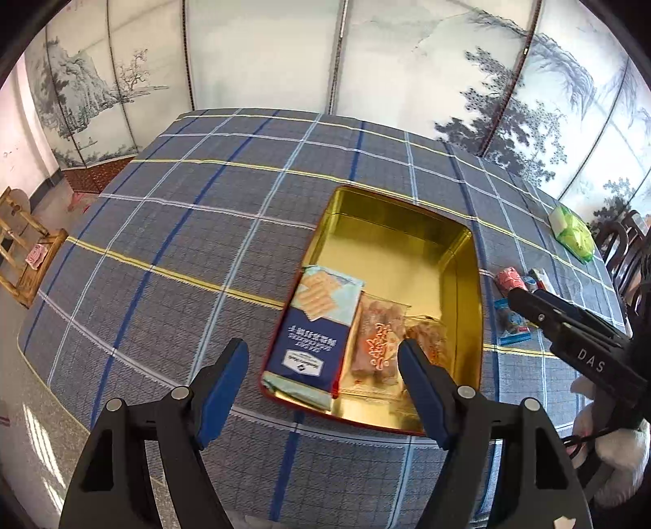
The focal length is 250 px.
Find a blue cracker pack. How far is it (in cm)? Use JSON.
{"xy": [304, 366], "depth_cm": 18.3}
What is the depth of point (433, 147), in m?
0.483
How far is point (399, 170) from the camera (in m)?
0.400
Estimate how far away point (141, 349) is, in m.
0.197
